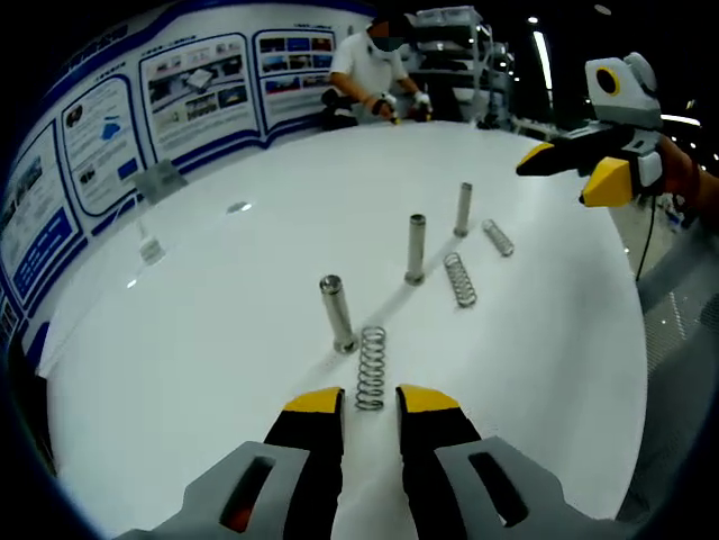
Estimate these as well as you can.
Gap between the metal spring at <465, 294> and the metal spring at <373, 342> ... 0.062 metres
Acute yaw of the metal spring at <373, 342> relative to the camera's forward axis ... 8°
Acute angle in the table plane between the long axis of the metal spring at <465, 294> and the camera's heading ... 6°
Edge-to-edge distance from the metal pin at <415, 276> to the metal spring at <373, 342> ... 0.049 metres
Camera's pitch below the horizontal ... 40°
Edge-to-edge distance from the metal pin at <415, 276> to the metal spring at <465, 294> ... 0.022 metres
